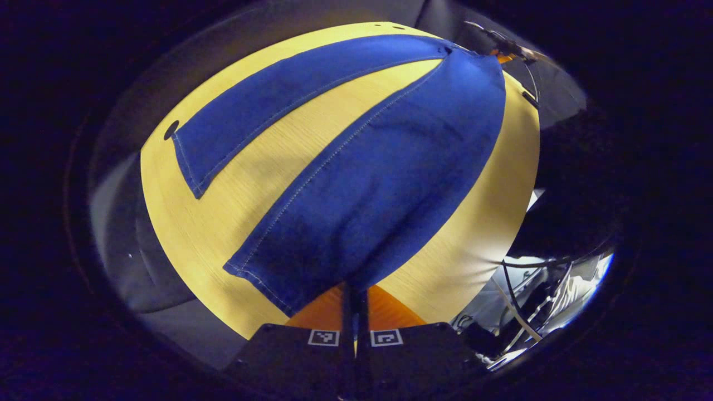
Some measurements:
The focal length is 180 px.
Operator: What is the distance between the surface at (306, 203) and the yellow wooden table at (268, 167), measured point to point? Reply in plain English.
Robot: That's roughly 5.9 cm.
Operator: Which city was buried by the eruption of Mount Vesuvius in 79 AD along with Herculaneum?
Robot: Pompeii was buried along with Herculaneum.
Operator: Find the difference in distance from the camera, the yellow wooden table at (268, 167) versus the surface at (393, 322). Reply in plain English.
Robot: Roughly 8.8 cm farther from the camera.
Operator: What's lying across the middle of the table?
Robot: It's a pair of dark blue fabric pants, laid out diagonally.
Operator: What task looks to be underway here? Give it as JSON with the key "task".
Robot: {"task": "handling a garment laid out on a table, possibly to fold it"}
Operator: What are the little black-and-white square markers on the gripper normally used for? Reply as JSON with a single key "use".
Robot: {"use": "letting a camera track position and orientation"}
